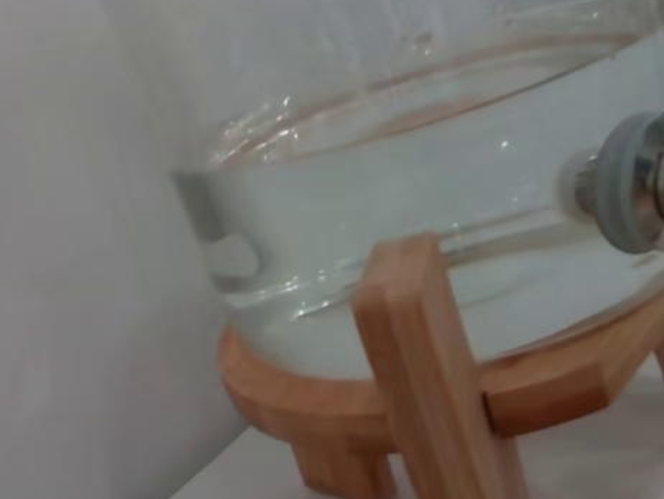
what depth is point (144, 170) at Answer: 15.7 in
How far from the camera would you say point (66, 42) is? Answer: 14.5 in
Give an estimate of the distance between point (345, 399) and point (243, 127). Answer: 2.8 in
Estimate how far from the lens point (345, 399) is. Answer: 8.4 in
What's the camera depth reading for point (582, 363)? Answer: 7.8 in
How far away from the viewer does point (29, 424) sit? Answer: 13.8 in
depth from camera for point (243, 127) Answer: 8.6 in
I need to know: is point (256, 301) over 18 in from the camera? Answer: no
